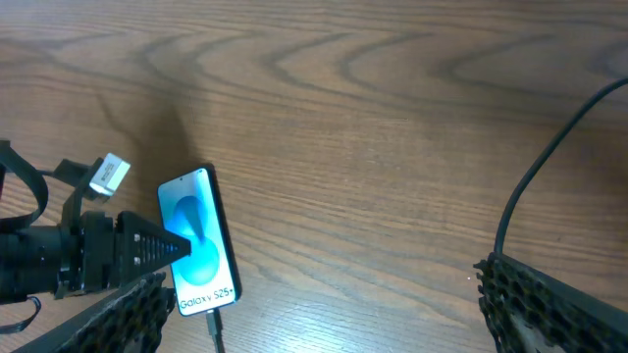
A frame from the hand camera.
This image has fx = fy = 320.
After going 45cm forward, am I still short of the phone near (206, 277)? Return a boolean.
false
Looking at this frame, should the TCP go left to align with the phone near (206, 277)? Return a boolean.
true
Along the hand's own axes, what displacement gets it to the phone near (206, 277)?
left 11.5cm, down 17.6cm and forward 19.6cm
